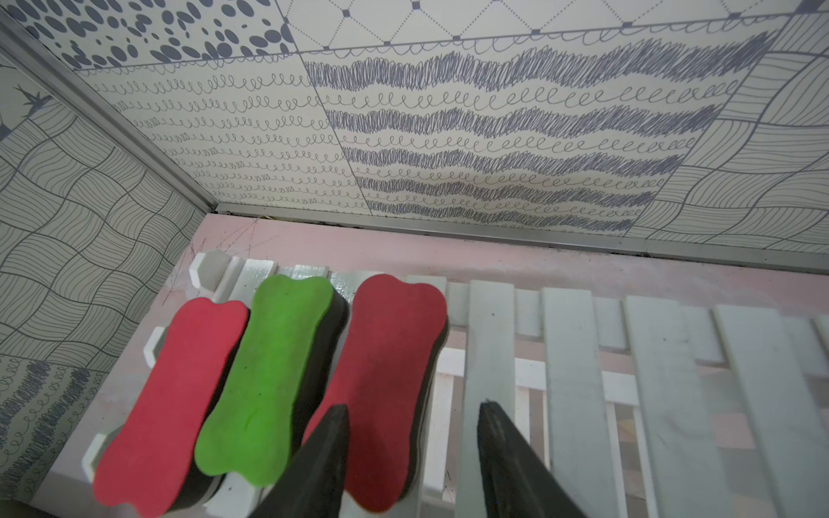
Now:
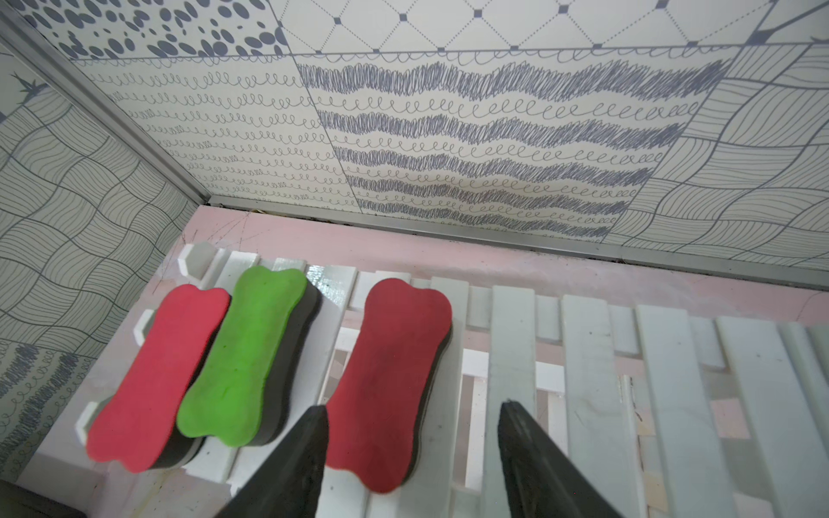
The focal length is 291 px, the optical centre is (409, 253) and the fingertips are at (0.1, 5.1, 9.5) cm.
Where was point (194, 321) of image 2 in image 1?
[209, 339]
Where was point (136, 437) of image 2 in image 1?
[150, 475]
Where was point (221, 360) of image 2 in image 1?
[242, 383]
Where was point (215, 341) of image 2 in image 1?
[234, 362]
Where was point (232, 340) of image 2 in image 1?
[254, 360]
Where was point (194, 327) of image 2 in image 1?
[210, 346]
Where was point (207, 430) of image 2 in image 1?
[230, 466]
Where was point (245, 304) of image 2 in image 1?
[266, 318]
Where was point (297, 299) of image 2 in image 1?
[323, 311]
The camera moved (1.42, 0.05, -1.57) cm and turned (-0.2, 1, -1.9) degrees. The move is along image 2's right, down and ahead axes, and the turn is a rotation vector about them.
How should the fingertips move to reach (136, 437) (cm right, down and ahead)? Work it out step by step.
Same point in image 1: (150, 475)
Lens distortion: small
Without the rotation = (150, 475) rotated by (0.2, -1, 1.9) degrees = (134, 468)
Disparity in y = 468 − 437 = 31 px
Pixels from centre = 468 − 253 = 215 px
Depth = (focal length × move down − pixels from centre × move ahead) / disparity = (291 × 0.05 − 215 × (-1.57)) / 31 = (14.55 − (-337.55)) / 31 = 352.1 / 31 = 11.4 cm
Right of the camera ≈ -10.8 cm
Down from the camera ≈ 6.8 cm
Offset = (right, down, depth) − fingertips = (-10.8, 6.8, 11.4) − (0.1, 5.1, 9.5) = (-10.9, 1.7, 1.9) cm
Between the fingers? no
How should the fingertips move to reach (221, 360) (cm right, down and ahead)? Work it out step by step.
Same point in image 1: (242, 383)
Lens distortion: small
Without the rotation = (242, 383) rotated by (0.2, -1, 1.9) degrees = (231, 377)
Disparity in y = 377 − 360 = 17 px
Pixels from centre = 377 − 253 = 124 px
Depth = (focal length × move down − pixels from centre × move ahead) / disparity = (291 × 0.05 − 124 × (-1.57)) / 17 = (14.55 − (-194.68)) / 17 = 209.23 / 17 = 12.3 cm
Right of the camera ≈ -8.0 cm
Down from the camera ≈ 4.3 cm
Offset = (right, down, depth) − fingertips = (-8.0, 4.3, 12.3) − (0.1, 5.1, 9.5) = (-8.1, -0.8, 2.8) cm
Between the fingers? no
